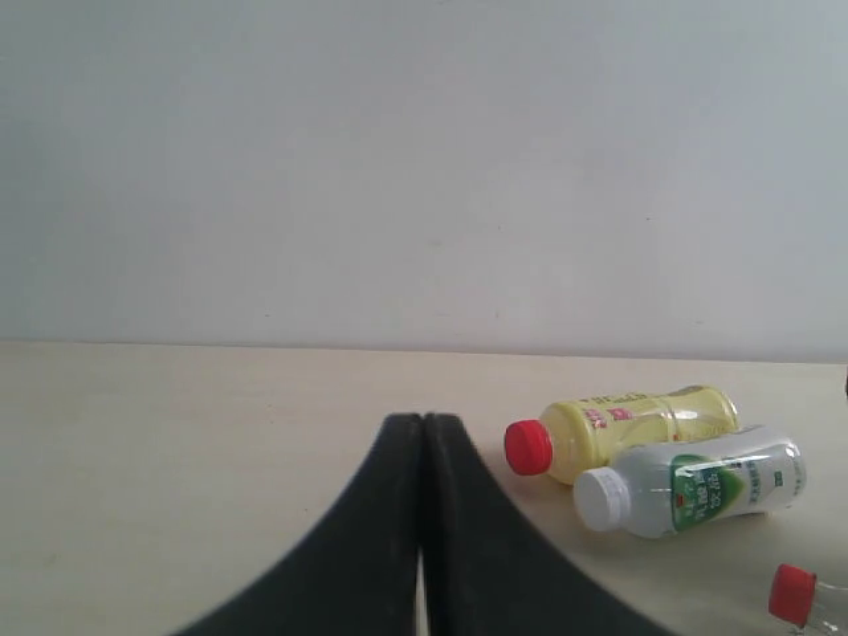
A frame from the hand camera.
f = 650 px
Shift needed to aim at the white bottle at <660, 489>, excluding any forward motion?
Translate 15.7 centimetres right and 20.6 centimetres down.
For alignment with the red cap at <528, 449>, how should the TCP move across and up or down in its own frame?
The gripper should go 7.8 centimetres right and 21.4 centimetres down.
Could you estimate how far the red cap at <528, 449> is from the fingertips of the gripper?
Estimated at 39.0 centimetres.
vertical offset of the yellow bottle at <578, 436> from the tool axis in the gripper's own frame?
Shift 20.3 centimetres down.
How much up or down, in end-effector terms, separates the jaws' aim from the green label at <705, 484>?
Shift 21.0 centimetres down to line up.
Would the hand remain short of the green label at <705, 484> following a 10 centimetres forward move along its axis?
Yep
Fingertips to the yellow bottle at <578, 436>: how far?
Roughly 39.4 centimetres.
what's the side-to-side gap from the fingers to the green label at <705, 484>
Best guess: 19.1 centimetres right.
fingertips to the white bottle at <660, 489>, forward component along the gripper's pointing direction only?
26.1 centimetres or so.
